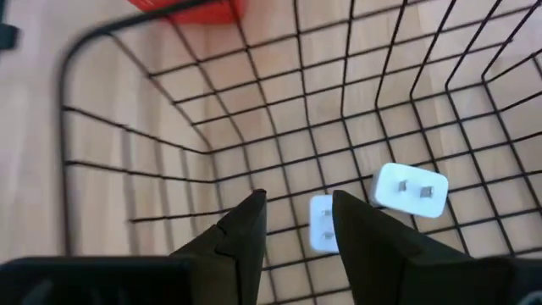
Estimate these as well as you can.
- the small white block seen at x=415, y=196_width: 1.1 inches
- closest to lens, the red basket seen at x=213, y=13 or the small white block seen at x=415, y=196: The small white block
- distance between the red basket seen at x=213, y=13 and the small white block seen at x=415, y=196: 8.5 inches
